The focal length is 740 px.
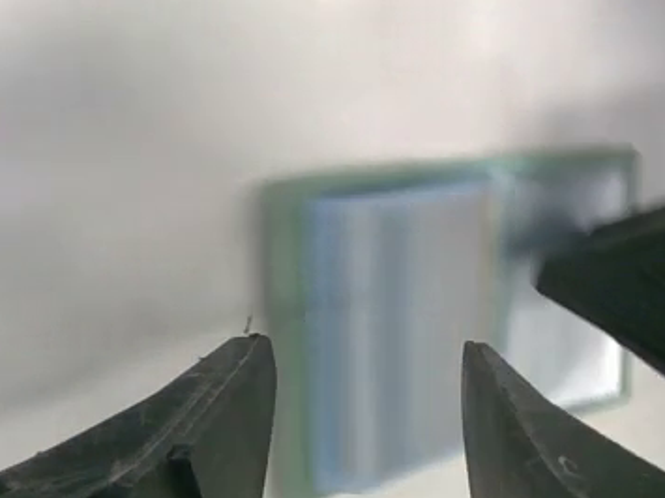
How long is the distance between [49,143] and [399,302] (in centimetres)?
11.5

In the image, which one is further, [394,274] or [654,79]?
[654,79]

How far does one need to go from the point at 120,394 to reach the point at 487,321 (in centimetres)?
12.9

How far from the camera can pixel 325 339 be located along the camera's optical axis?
22.5 cm

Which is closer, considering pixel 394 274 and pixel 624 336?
pixel 624 336

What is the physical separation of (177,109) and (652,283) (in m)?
0.140

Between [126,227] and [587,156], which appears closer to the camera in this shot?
[126,227]

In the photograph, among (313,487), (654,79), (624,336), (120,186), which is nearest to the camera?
(120,186)

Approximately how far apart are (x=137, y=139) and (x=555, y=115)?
149 millimetres

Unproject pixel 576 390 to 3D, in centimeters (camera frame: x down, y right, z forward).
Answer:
(5.8, 10.0, 29.4)

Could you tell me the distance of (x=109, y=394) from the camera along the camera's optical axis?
0.636 ft

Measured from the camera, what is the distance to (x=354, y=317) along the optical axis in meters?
0.229

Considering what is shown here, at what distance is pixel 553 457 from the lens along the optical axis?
82 millimetres

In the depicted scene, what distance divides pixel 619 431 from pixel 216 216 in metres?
0.217

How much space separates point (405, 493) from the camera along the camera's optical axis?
256 mm

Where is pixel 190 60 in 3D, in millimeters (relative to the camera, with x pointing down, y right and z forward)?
(-47, -35, 189)

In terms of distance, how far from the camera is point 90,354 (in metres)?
0.189

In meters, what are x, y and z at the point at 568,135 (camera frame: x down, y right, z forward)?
(-0.042, 0.087, 0.264)

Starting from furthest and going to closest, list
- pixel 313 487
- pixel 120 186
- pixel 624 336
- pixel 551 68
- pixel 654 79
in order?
pixel 654 79
pixel 551 68
pixel 313 487
pixel 624 336
pixel 120 186

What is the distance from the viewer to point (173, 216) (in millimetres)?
193

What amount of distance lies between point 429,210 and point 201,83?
8.5 centimetres

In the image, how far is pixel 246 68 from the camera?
19.7 cm

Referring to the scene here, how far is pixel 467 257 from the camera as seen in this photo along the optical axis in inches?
9.78
